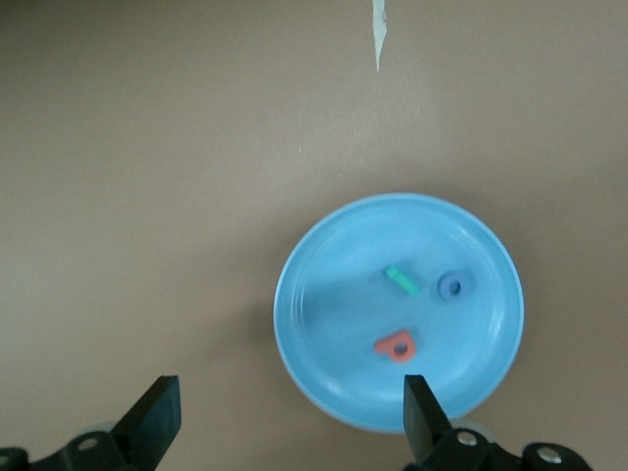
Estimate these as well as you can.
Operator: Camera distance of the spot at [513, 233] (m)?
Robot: 0.310 m, roughly.
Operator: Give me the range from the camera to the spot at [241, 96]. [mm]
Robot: That's 305 mm.
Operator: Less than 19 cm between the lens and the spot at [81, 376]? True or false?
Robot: False
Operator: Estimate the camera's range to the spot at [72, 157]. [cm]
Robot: Roughly 32.0 cm.
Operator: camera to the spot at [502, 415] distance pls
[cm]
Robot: Looks like 33.1 cm.
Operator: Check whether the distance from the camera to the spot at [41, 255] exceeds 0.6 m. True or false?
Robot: False
